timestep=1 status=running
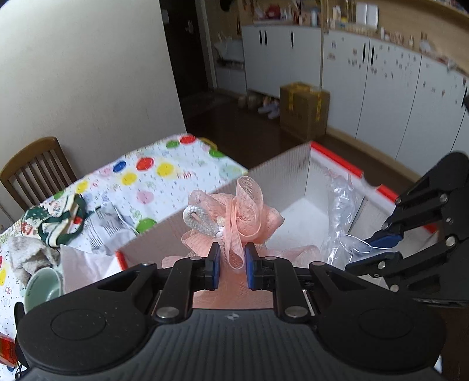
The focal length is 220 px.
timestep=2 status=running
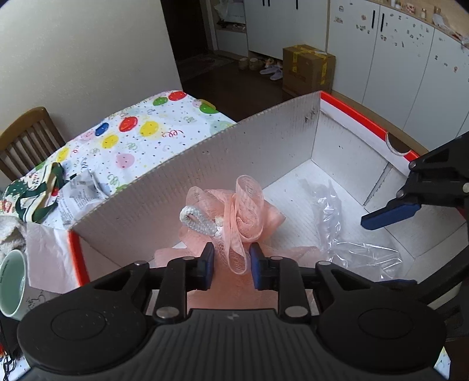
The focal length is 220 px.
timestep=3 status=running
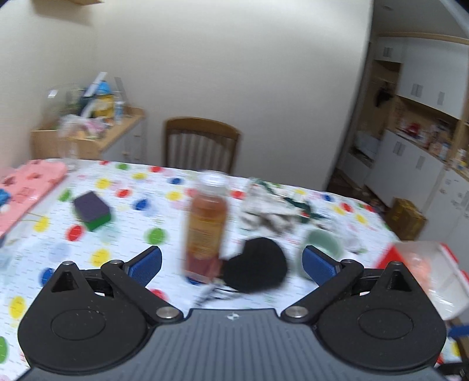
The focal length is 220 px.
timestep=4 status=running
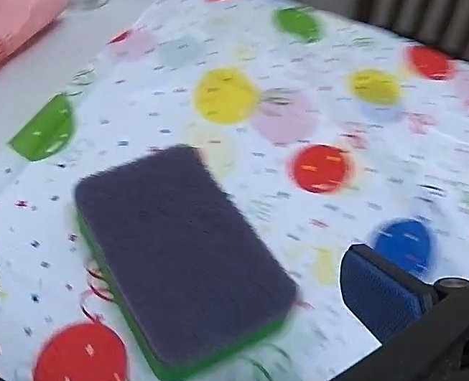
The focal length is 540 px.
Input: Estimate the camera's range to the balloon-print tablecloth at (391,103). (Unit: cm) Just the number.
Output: 37.4
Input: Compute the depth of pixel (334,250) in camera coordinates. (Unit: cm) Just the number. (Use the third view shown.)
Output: 40.4
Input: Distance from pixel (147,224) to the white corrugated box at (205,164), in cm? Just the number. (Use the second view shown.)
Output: 7.6
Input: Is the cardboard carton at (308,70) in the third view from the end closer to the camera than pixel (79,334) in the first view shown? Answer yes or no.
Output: no
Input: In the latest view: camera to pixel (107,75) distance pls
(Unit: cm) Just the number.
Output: 35.7
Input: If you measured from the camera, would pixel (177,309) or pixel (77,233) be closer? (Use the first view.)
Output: pixel (177,309)
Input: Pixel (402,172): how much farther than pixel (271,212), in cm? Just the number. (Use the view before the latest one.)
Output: 141.5
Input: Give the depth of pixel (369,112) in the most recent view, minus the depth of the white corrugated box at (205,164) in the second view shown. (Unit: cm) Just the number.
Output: 17.5
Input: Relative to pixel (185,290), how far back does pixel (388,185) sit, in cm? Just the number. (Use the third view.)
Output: 178.6
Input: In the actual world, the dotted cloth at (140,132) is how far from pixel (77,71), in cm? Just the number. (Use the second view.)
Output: 83.2
